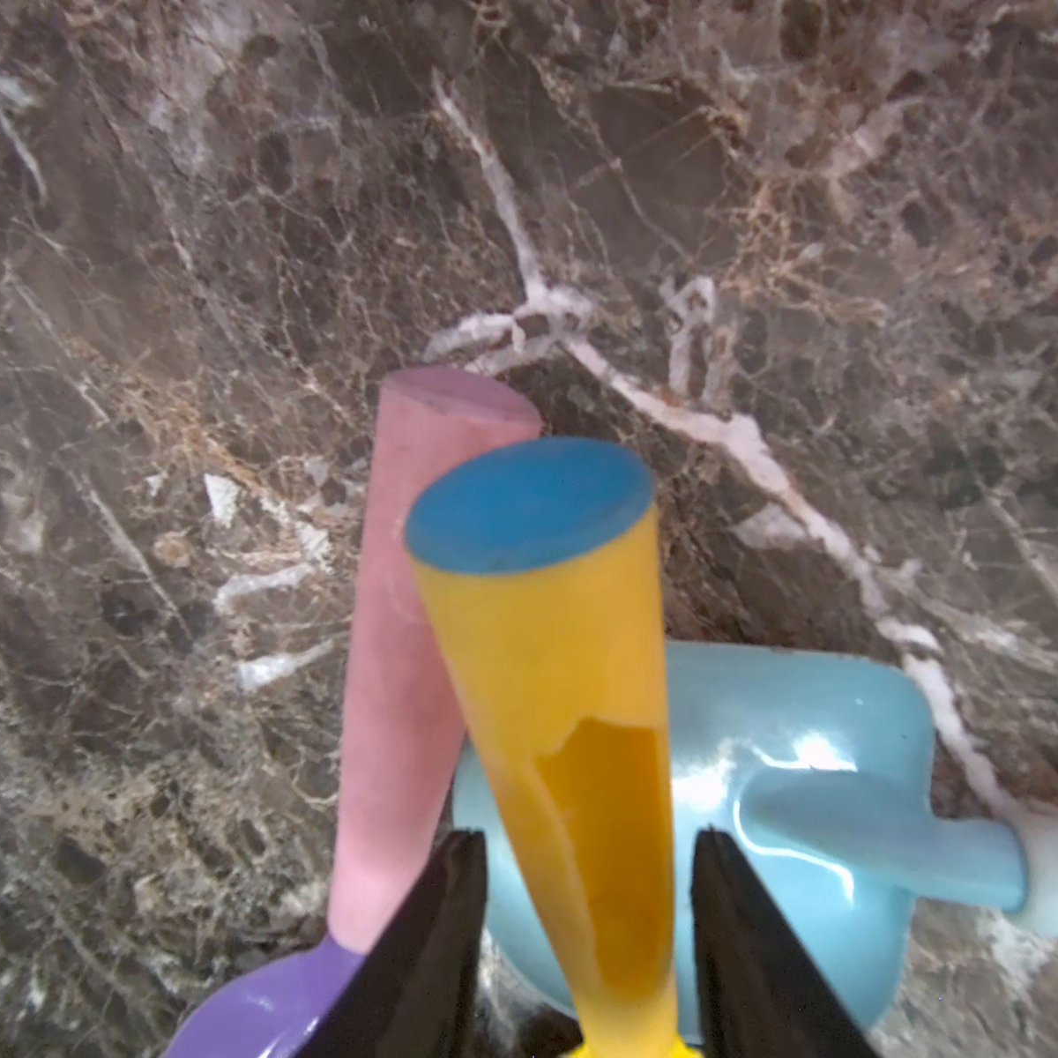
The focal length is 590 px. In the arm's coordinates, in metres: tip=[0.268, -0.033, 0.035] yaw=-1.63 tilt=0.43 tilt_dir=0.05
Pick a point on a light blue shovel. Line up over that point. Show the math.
Light blue shovel: at (804, 740)
Going straight down, the gripper lands at: (588, 861)
Error right in the image ≈ 0.037 m
Error up in the image ≈ 0.015 m
Image right, in the arm's axes = (cos(yaw), sin(yaw)) = (cos(-1.63), sin(-1.63)) = (-0.059, -0.998)
Image up, in the arm's axes = (-sin(yaw), cos(yaw)) = (0.998, -0.059)
Move = error right * image right + error up * image up = 0.037 * (-0.059, -0.998) + 0.015 * (0.998, -0.059) = (0.013, -0.038) m
Target = tip + move = (0.268, -0.033) + (0.013, -0.038) = (0.281, -0.071) m
Distance to move = sqrt(0.013^2 + (-0.038)^2) = 0.040 m
Lined up before moving (within 0.02 m)? 0.040 >= 0.02, so no
